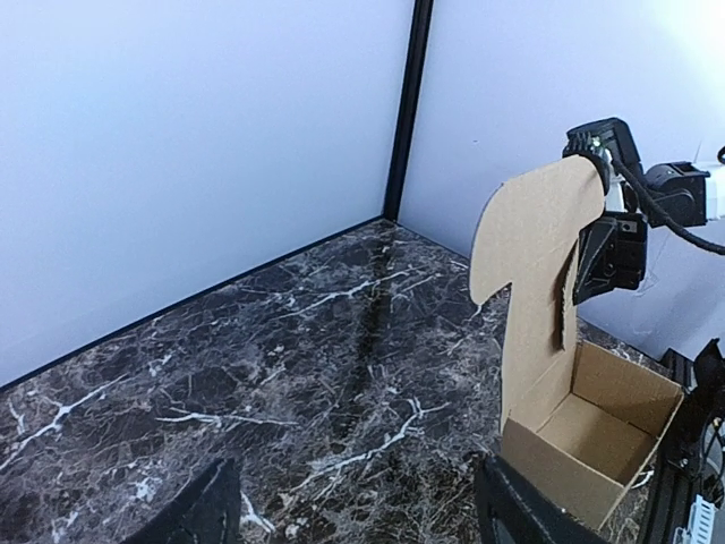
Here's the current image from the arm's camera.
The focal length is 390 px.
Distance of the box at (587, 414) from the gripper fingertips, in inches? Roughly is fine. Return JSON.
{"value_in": 12}
